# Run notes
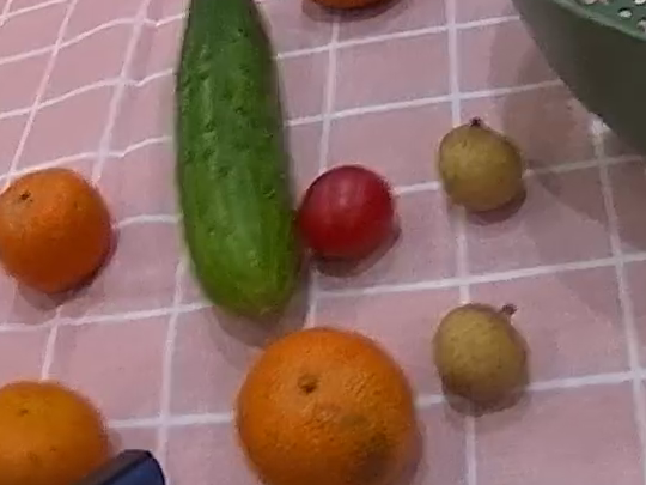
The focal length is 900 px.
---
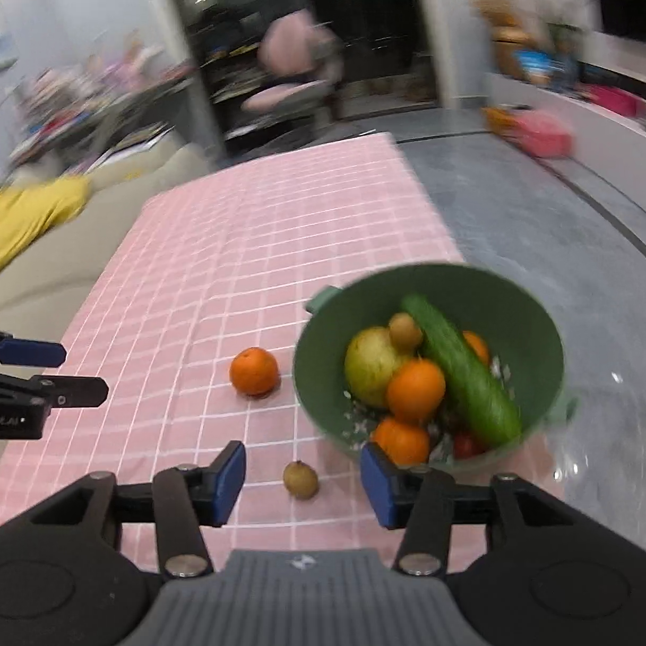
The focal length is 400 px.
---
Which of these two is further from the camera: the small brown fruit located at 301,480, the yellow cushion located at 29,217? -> yellow cushion
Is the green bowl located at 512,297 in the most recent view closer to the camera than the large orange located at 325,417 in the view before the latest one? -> No
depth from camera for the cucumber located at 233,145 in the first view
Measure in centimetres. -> 27.5
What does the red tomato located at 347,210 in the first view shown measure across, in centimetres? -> 3.1
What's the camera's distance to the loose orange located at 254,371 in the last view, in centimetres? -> 37.1
